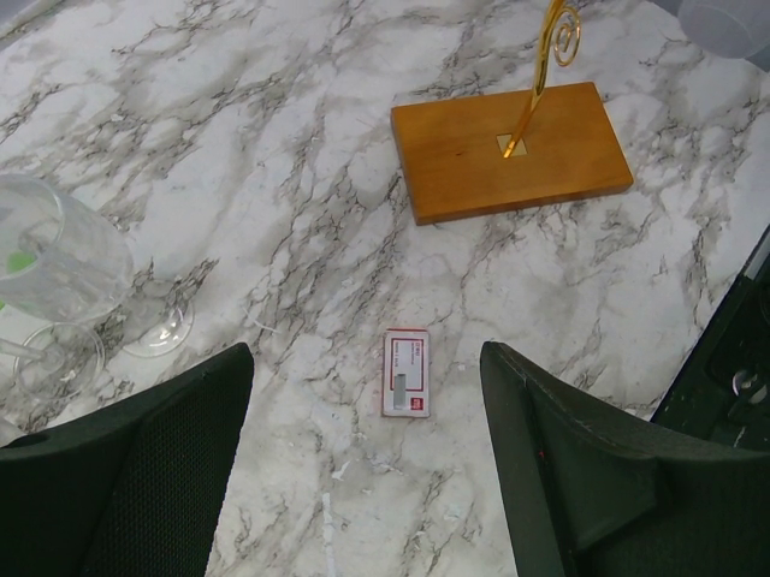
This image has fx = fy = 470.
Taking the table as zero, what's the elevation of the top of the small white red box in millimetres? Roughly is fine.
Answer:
15
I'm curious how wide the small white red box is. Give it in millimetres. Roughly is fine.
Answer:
35
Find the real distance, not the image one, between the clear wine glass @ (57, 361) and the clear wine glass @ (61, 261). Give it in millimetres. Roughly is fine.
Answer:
196
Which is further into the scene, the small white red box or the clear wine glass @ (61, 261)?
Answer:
small white red box
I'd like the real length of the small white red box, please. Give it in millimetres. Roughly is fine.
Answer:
70
